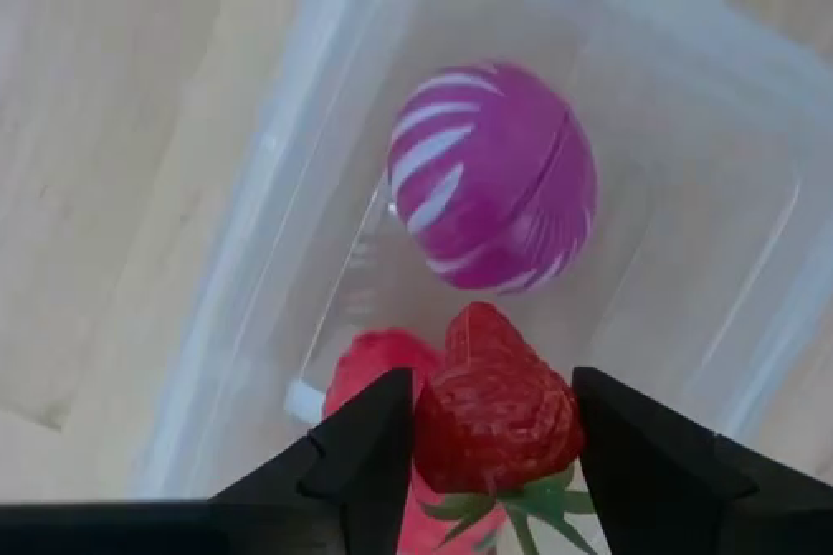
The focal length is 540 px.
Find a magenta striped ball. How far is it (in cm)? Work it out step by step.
Position in the image: (491, 175)
Edges: (491, 63), (491, 289)
Size in pixels = 289 − 63 = 226 px
True size ≈ 4.9 cm
Depth = focal length × true size / size in pixels = 540 × 4.9 / 226 = 11.7 cm
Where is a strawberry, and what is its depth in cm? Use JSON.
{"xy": [498, 412], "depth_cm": 9.0}
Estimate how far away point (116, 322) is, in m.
0.168
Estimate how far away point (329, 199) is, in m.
0.159
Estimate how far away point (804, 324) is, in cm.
16.8
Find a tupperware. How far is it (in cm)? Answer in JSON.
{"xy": [775, 248], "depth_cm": 16.2}
